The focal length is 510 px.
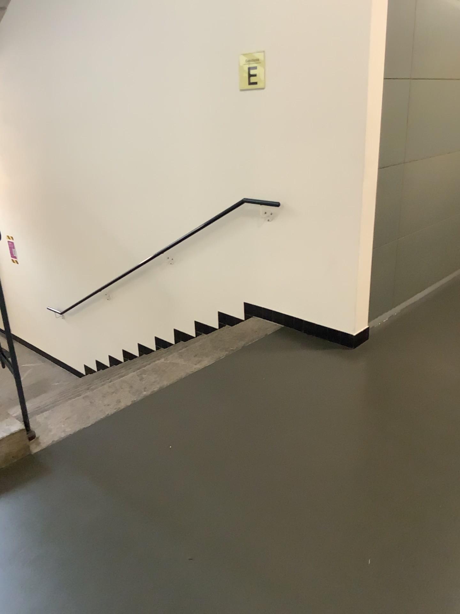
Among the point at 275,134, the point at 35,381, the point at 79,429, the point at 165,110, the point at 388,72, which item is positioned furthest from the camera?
the point at 165,110

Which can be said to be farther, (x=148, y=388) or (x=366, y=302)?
(x=366, y=302)

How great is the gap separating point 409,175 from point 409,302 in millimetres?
972

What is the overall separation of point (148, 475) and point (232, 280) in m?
2.01

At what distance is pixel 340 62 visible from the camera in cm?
282

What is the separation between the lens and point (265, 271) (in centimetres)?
368

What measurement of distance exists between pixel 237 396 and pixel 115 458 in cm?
76

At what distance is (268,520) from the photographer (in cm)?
193

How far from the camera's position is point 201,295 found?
14.0ft

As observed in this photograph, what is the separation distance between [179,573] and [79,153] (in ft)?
13.5

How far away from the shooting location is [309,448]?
7.65 feet

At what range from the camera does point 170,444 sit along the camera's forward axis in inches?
94.7

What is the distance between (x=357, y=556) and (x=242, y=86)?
2.80 m

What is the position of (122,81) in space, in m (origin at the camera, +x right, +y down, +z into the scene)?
(-0.88, -1.80, 4.18)

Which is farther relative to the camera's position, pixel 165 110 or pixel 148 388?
pixel 165 110

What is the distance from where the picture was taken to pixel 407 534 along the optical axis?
1.85 meters

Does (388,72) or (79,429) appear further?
(388,72)

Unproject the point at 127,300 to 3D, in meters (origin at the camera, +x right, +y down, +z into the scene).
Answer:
(-0.99, 0.00, 4.95)

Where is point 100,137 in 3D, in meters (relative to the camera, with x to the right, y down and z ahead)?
(-1.16, -1.47, 4.58)

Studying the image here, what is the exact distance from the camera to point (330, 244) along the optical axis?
3.22m

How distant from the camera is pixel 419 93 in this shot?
3383 mm

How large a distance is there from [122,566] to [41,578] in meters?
0.27

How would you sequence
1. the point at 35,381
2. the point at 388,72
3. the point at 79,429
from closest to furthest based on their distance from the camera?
the point at 79,429 → the point at 35,381 → the point at 388,72
